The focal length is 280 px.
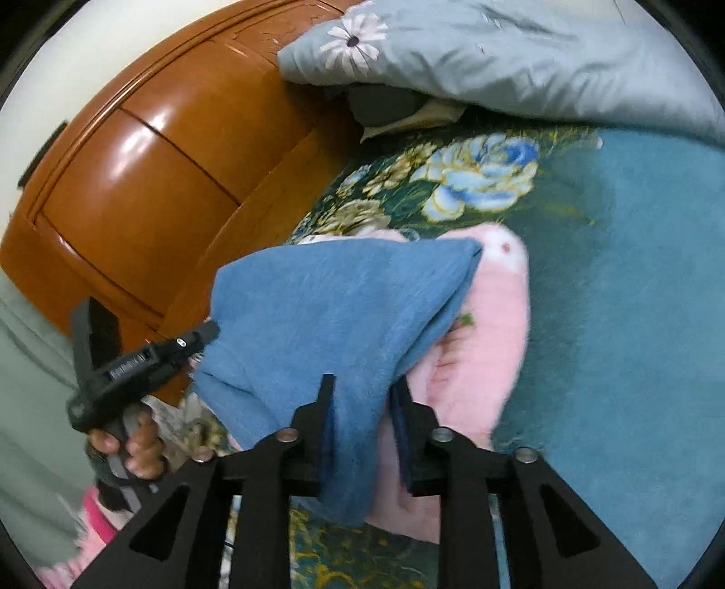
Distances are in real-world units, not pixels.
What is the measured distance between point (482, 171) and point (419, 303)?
28.5 cm

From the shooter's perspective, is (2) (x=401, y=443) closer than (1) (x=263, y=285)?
Yes

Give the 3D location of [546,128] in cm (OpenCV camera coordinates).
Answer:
(26.6, -26.2, 26.6)

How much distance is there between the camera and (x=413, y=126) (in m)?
0.460

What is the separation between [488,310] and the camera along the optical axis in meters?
0.153

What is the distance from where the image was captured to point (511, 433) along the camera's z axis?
0.144 metres

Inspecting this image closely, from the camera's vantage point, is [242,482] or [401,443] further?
[401,443]

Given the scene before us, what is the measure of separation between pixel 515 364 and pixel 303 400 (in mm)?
122

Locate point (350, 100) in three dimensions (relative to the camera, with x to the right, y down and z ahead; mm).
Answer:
(-23, -435, 454)

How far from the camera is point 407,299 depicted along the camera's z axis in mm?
131

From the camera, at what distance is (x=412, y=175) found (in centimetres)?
39.1

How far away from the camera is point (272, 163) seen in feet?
1.607

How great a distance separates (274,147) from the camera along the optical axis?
1.576 ft

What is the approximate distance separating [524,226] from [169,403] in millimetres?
649

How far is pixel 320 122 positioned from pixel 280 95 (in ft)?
0.386

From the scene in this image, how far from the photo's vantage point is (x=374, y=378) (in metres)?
0.114

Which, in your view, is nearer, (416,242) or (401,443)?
(401,443)
